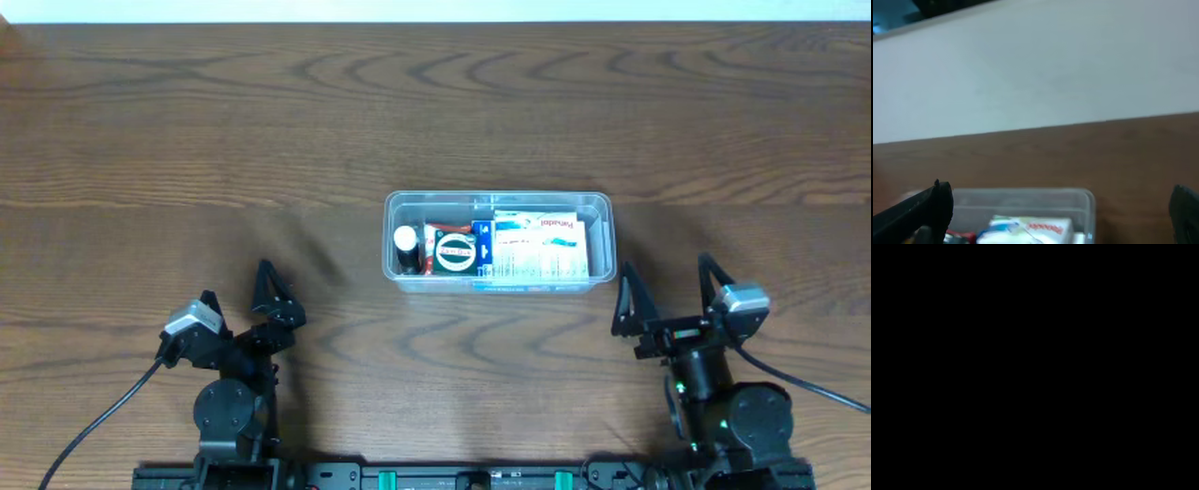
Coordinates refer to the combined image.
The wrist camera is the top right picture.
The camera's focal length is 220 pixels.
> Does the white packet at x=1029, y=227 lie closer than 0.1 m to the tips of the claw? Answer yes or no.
No.
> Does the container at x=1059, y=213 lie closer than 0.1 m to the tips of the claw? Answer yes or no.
No.
